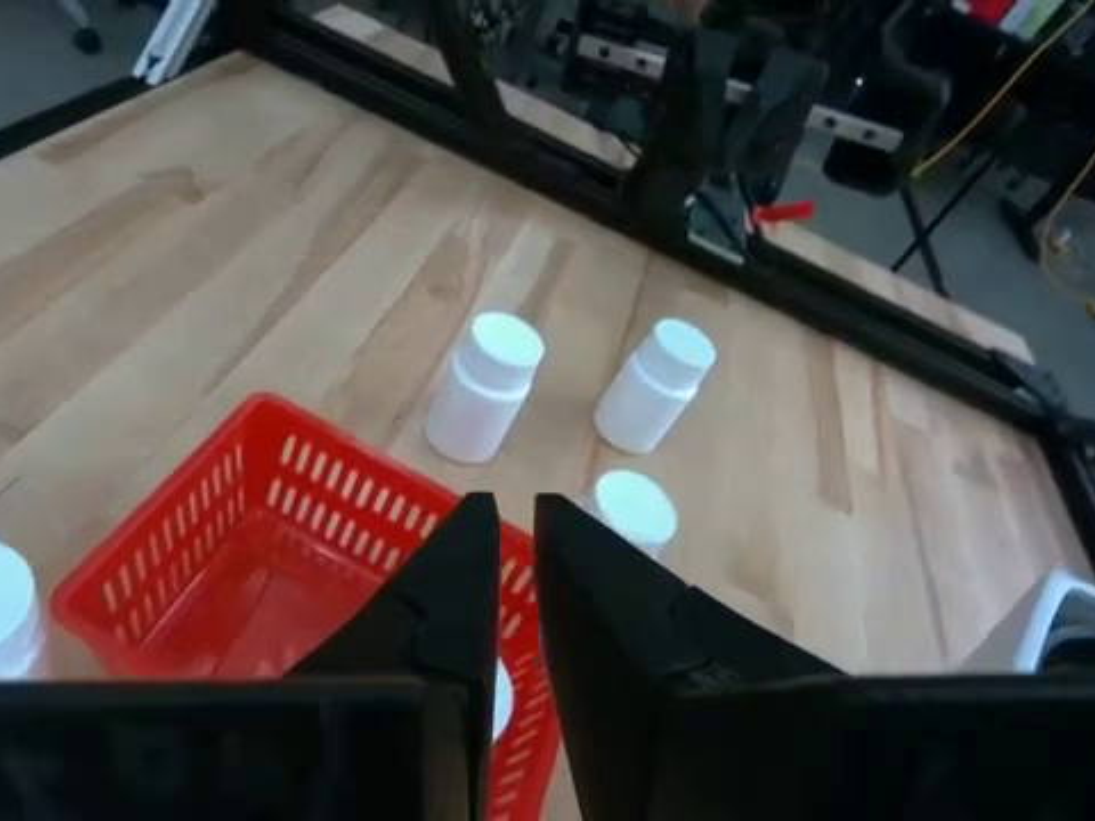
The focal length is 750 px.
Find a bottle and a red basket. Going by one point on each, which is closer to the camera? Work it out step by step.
Bottle: pixel (498, 354), depth ~ 33.1 cm
Red basket: pixel (249, 557), depth ~ 29.8 cm
Compare the depths: 29.8 < 33.1
Closer: red basket
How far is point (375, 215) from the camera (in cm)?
50.0
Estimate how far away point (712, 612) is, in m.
0.070
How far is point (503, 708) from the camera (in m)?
0.214
